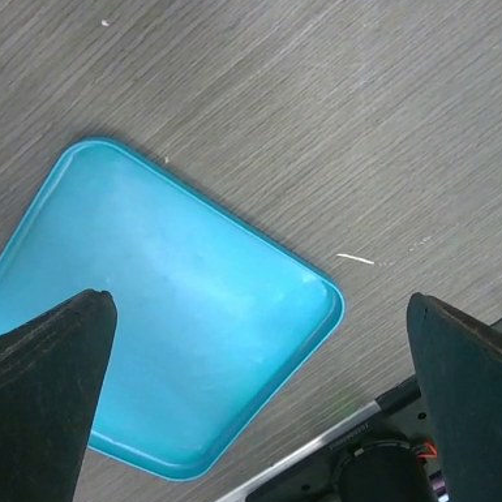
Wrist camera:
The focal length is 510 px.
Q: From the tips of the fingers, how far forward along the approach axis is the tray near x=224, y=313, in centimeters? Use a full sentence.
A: The approach-axis offset between the TCP and the tray near x=224, y=313 is 9 cm.
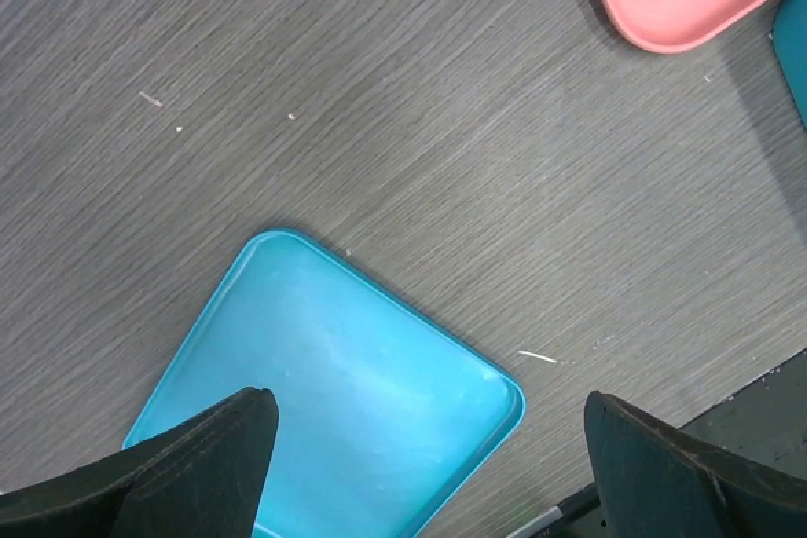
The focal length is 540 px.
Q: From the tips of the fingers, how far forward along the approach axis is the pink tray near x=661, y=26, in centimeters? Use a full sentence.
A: The approach-axis offset between the TCP and the pink tray near x=661, y=26 is 19 cm.
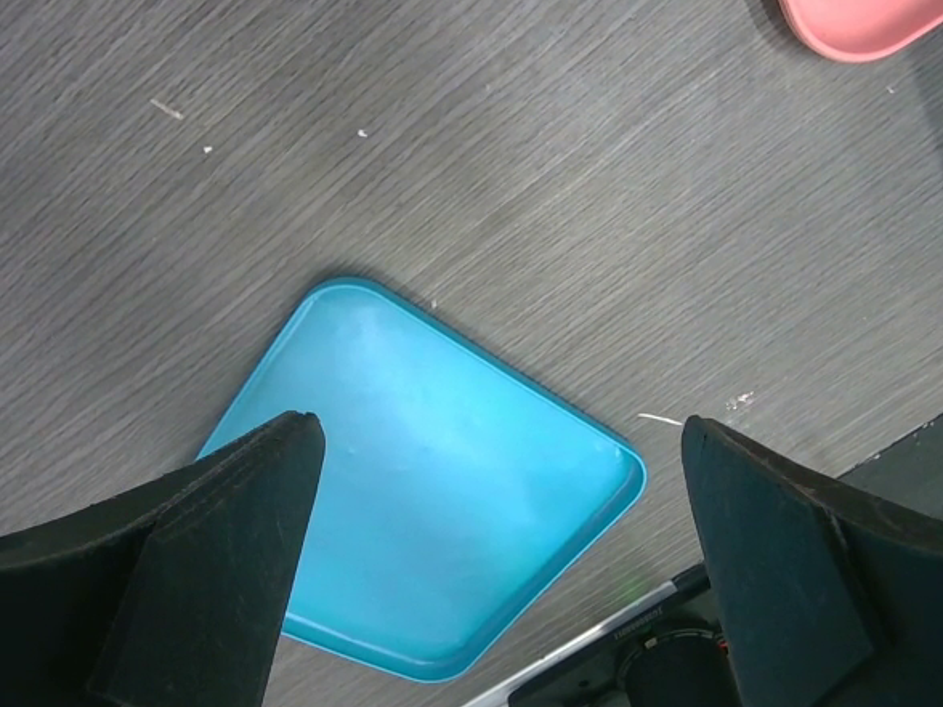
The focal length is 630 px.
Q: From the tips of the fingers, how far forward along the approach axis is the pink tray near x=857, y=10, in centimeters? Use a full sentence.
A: The approach-axis offset between the TCP and the pink tray near x=857, y=10 is 16 cm.
